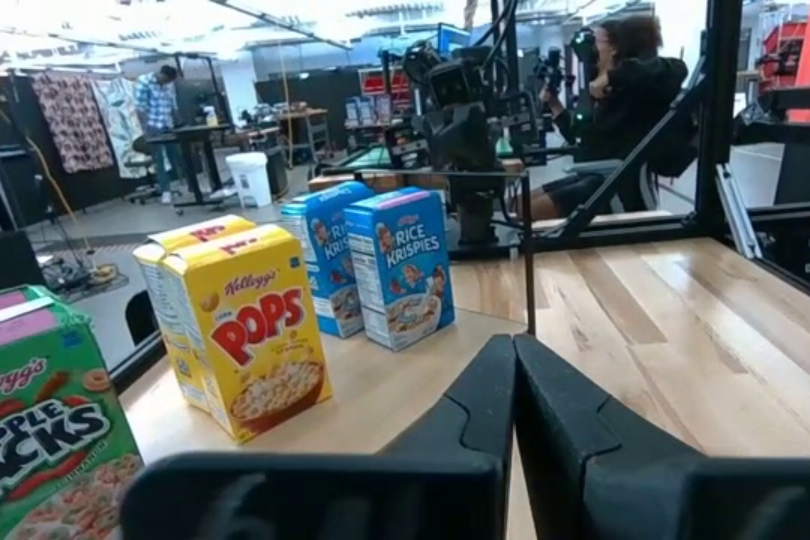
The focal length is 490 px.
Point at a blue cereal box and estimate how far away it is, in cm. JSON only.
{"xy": [395, 222], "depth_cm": 38.8}
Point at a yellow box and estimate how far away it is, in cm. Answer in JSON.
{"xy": [237, 275], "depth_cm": 29.8}
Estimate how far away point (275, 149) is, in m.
5.08
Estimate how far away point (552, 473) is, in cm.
7.3
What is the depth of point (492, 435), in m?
0.06
